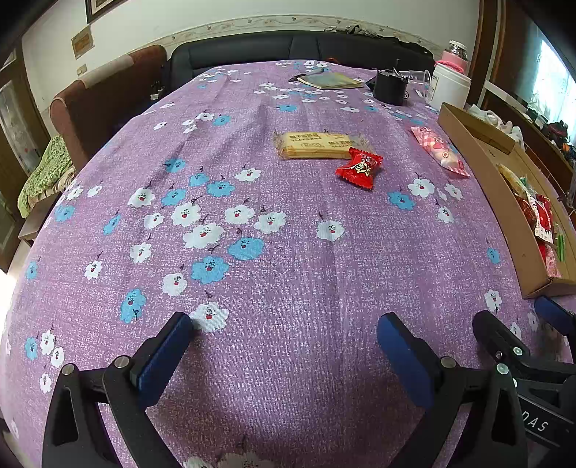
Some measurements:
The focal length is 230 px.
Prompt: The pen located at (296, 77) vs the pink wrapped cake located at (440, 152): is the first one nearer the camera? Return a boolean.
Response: False

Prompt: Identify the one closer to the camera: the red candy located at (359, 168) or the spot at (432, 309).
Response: The spot at (432, 309)

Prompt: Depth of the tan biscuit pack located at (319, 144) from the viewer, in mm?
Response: 194 millimeters

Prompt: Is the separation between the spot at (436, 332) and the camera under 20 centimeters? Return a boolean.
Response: True

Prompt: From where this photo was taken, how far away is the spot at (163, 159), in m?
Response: 0.199 meters

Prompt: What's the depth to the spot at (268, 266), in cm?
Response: 13.1 centimeters

